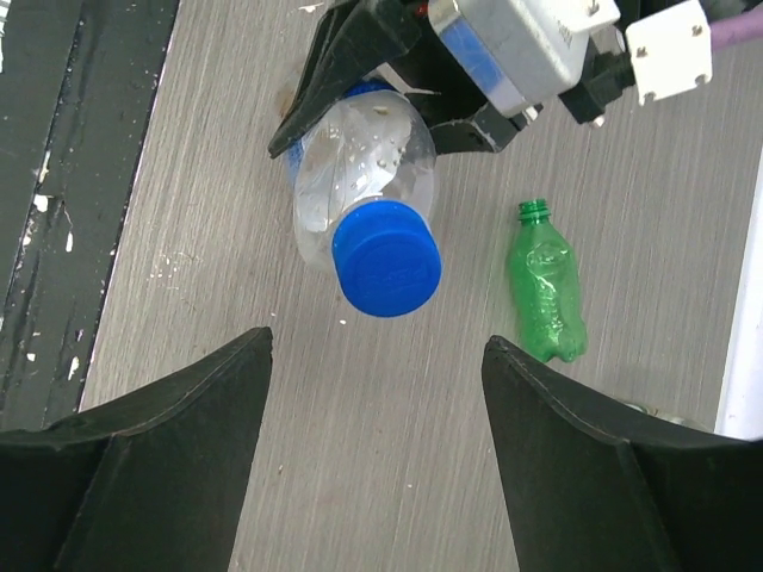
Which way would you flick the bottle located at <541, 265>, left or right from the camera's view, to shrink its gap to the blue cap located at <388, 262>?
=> Left.
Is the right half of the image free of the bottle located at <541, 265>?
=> No.
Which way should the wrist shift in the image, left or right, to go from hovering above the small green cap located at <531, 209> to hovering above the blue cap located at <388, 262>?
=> Left.
